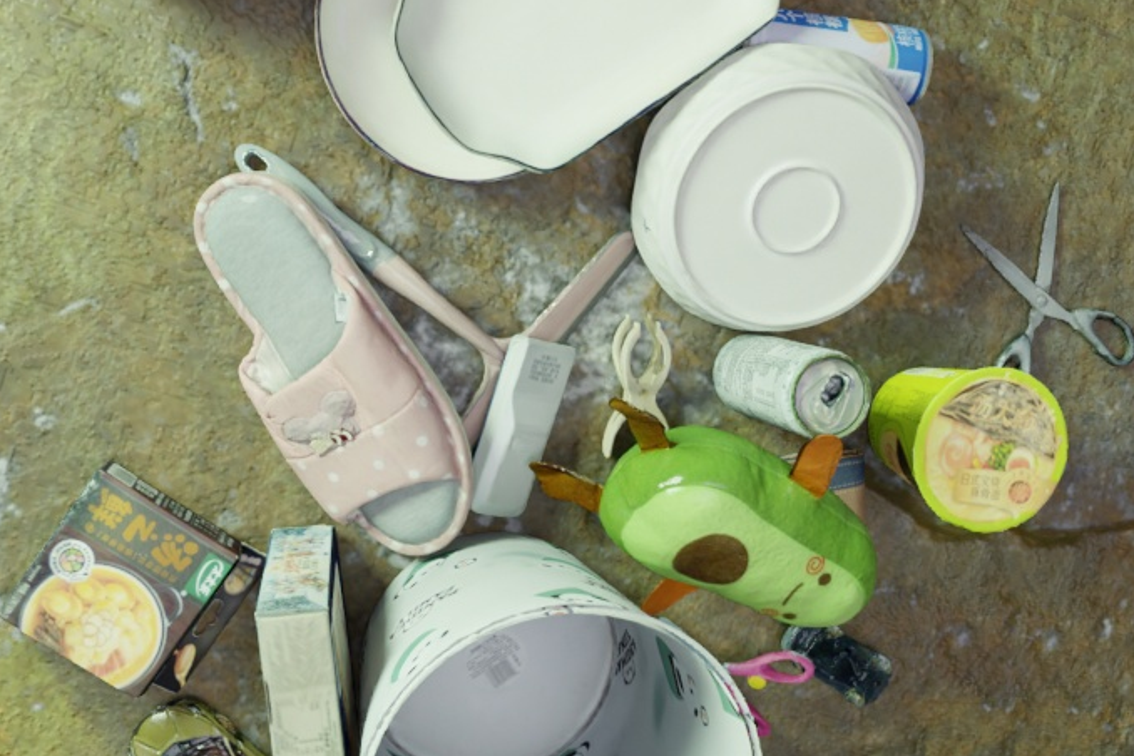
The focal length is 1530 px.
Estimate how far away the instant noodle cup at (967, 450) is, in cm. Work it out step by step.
Opposite edges: (870, 443), (1068, 443)
True size across the line of sight: about 13.8 cm
Size in pixels = 1068 - 870 = 198 px
Depth = focal length * true size / size in pixels = 1530 * 13.8 / 198 = 106.6 cm
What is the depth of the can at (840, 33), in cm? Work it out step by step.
Opposite edges: (770, 19), (929, 77)
True size across the line of sight: about 11.5 cm
Size in pixels = sqrt((929 - 770)^2 + (77 - 19)^2) = 169 px
Depth = focal length * true size / size in pixels = 1530 * 11.5 / 169 = 104.1 cm
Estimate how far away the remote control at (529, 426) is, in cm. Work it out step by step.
Opposite edges: (546, 341), (489, 517)
True size across the line of sight: about 12.5 cm
Size in pixels = sqrt((546 - 489)^2 + (517 - 341)^2) = 185 px
Depth = focal length * true size / size in pixels = 1530 * 12.5 / 185 = 103.4 cm
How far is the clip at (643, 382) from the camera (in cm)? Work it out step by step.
Opposite edges: (624, 316), (611, 458)
True size across the line of sight: about 9.8 cm
Size in pixels = sqrt((624 - 611)^2 + (458 - 316)^2) = 143 px
Depth = focal length * true size / size in pixels = 1530 * 9.8 / 143 = 104.9 cm
